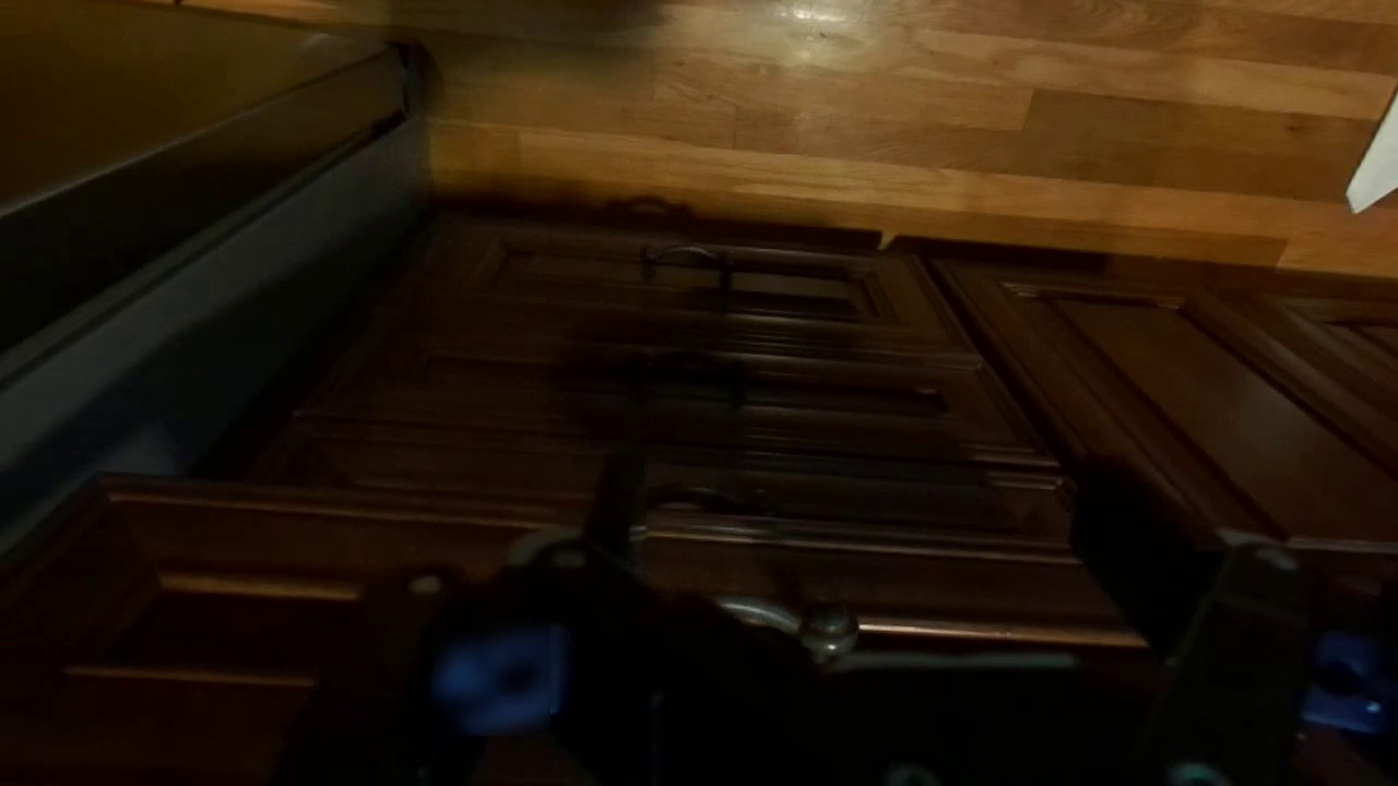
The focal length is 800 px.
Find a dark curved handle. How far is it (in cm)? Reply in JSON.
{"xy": [686, 364], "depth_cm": 62.2}
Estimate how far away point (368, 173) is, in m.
0.739
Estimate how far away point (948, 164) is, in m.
0.970
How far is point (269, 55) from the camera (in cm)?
70.3
